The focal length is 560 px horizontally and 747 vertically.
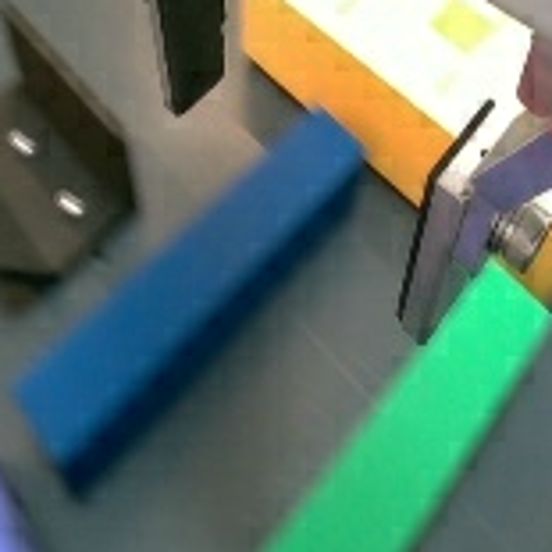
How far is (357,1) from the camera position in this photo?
33.8cm

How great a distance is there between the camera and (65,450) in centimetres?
22.6

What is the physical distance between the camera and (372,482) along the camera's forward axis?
0.23 metres

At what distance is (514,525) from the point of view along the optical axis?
258 millimetres

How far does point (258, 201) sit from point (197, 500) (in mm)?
116

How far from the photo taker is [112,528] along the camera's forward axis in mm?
248

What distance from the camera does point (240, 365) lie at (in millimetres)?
288

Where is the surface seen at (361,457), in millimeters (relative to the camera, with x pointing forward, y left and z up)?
(231, -36, -57)

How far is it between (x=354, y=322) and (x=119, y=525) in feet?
0.47

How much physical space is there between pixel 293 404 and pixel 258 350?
0.096 feet

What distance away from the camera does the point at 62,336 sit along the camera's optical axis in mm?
291

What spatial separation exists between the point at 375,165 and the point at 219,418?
0.514 feet

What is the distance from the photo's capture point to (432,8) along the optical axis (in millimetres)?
339

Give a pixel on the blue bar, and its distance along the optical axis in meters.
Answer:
(179, 308), 0.258 meters

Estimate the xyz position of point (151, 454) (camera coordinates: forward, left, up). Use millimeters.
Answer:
(264, 60, -64)

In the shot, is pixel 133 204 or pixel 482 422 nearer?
pixel 482 422

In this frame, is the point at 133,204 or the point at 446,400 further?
the point at 133,204

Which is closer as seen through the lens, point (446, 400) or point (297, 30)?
point (446, 400)
